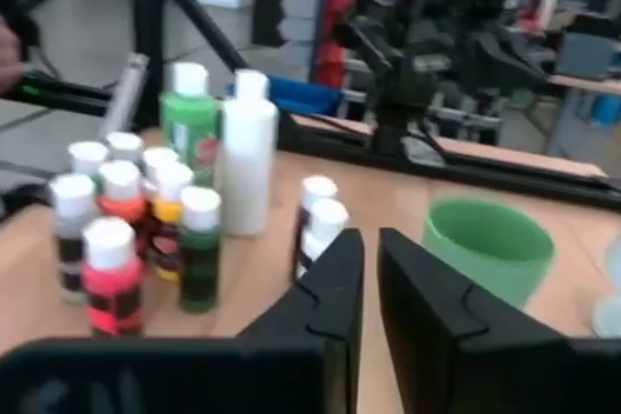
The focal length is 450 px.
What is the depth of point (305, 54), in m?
2.49
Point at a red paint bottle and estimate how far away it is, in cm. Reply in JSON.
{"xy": [112, 265], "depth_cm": 27.7}
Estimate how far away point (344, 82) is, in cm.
235.9
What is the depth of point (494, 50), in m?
0.43
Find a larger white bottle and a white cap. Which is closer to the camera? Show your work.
Larger white bottle: at (250, 112), depth ≈ 40.6 cm
White cap: at (109, 235), depth ≈ 27.7 cm
Comparison: 27.7 < 40.6
Closer: white cap
